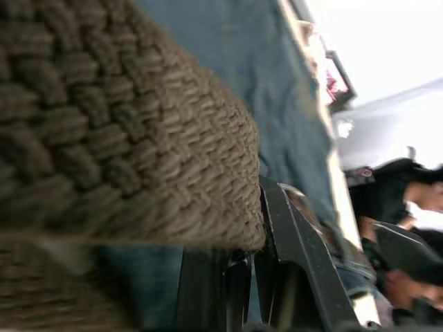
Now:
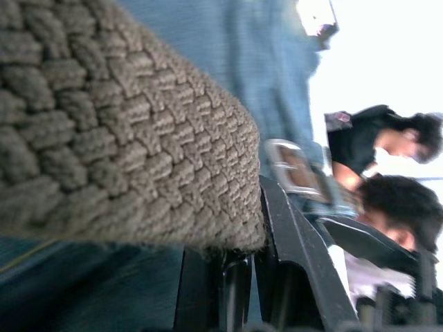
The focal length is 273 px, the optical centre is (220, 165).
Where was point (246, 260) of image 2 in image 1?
on the gripper
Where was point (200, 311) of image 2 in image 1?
on the gripper
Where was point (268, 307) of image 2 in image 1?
on the gripper
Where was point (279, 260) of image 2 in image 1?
on the gripper
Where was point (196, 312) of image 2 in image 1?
on the gripper
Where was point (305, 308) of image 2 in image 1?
on the gripper
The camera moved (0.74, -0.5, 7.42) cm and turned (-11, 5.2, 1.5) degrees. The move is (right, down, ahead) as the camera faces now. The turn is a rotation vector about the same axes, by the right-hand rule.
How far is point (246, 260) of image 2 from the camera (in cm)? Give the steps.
In image 1: it moves with the camera, so can't triangulate
Depth by eye ≈ 6.4 cm
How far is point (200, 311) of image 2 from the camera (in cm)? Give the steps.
In image 1: it moves with the camera, so can't triangulate
Depth by eye ≈ 5.6 cm
